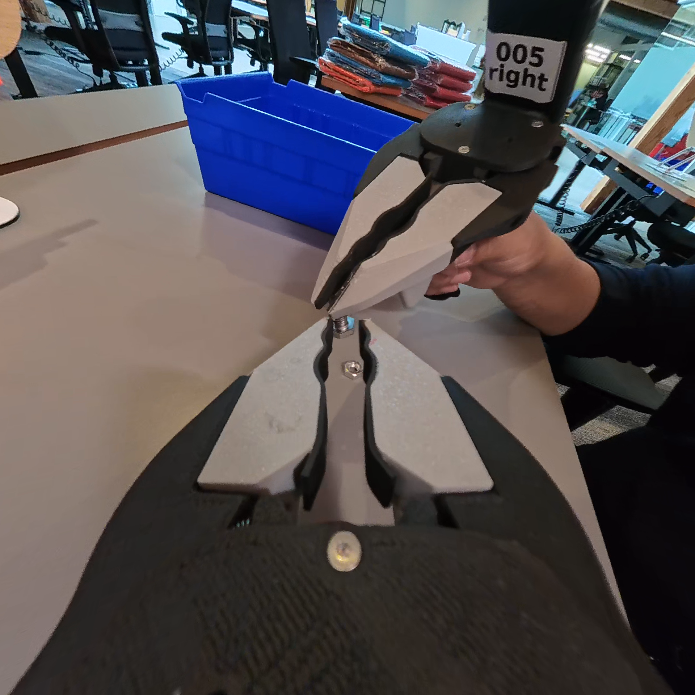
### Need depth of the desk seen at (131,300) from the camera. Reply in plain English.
The photo places the desk seen at (131,300) at a depth of 22.6 centimeters.

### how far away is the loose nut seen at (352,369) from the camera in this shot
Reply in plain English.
The scene depth at the loose nut seen at (352,369) is 23.1 centimeters.

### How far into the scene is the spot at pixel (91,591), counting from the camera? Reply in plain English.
Looking through the camera, the spot at pixel (91,591) is about 4.8 centimeters away.

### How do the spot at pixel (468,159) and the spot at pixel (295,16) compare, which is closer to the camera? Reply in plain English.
Comparing the spot at pixel (468,159) with the spot at pixel (295,16), the nearer to the camera is the spot at pixel (468,159).

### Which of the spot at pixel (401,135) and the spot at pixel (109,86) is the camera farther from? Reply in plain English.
Comparing the spot at pixel (109,86) and the spot at pixel (401,135), the more distant object is the spot at pixel (109,86).

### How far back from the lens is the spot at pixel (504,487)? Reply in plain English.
The depth of the spot at pixel (504,487) is 6.4 centimeters.

